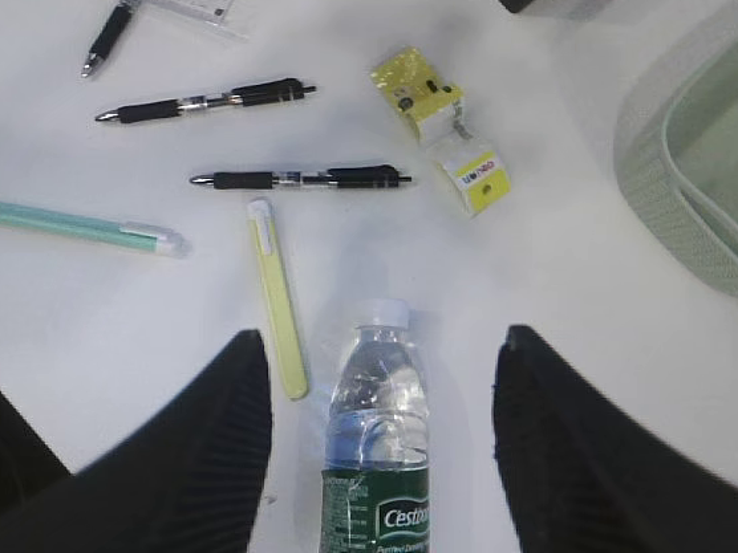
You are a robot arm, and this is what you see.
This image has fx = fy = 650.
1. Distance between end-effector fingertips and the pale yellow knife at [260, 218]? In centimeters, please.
31.2
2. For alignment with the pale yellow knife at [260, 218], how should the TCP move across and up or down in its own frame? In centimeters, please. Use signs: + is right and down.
(-7.2, 10.7)
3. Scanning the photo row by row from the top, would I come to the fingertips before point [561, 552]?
yes
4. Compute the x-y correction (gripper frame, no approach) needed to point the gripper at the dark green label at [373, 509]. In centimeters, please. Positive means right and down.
(-0.1, 21.4)
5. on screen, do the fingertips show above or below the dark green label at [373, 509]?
above
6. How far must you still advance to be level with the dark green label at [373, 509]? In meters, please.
0.149
